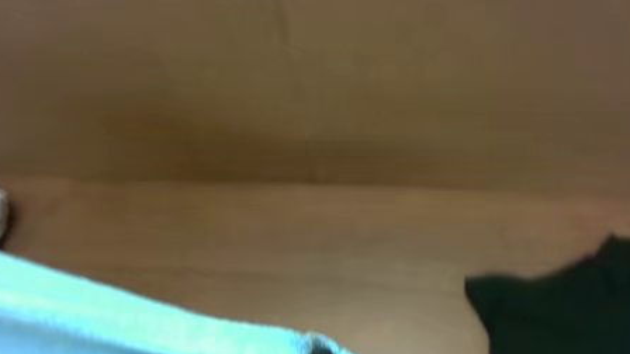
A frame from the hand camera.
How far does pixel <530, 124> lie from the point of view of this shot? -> 56.0cm
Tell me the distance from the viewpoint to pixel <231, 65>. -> 53.2cm
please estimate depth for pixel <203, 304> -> 61.4cm
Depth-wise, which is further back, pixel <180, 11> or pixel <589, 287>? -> Pixel <589, 287>
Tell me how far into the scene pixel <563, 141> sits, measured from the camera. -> 57.6cm
